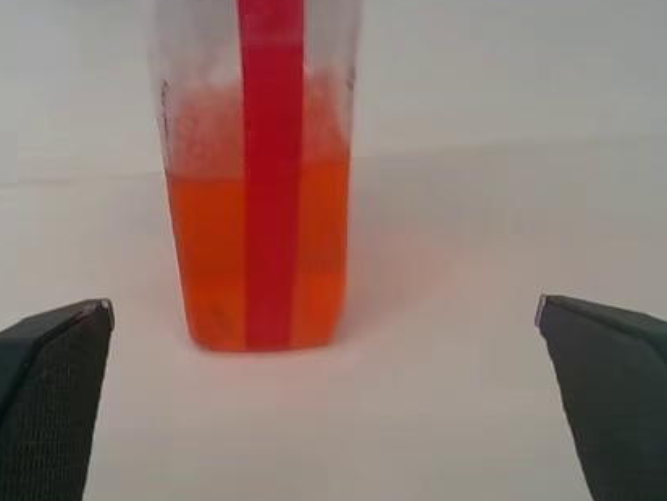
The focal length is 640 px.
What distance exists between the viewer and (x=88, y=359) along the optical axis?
88 mm

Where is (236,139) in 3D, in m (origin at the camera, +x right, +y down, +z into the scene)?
(-0.021, -0.024, 0.137)

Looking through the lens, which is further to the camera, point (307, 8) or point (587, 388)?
point (307, 8)

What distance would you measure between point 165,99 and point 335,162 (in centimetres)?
4.0

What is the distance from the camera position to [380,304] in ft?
0.594

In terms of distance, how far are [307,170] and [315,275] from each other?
0.093 ft

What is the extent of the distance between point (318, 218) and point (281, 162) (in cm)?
1.7

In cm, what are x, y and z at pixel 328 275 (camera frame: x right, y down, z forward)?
(-0.1, 0.6, 16.0)

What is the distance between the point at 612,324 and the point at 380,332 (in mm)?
91

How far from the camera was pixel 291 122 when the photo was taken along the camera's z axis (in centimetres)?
13.7

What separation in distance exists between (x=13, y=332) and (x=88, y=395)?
15mm

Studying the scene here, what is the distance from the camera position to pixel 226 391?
6.09 inches

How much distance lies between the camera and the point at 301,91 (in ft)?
0.441

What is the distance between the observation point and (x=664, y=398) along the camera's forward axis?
0.074 metres

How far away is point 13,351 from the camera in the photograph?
72 millimetres

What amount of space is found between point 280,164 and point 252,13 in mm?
32

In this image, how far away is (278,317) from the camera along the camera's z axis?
161 mm

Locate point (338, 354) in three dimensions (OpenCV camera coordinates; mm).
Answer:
(1, 27, 167)

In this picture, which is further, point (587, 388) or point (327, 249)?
point (327, 249)

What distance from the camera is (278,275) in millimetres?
155
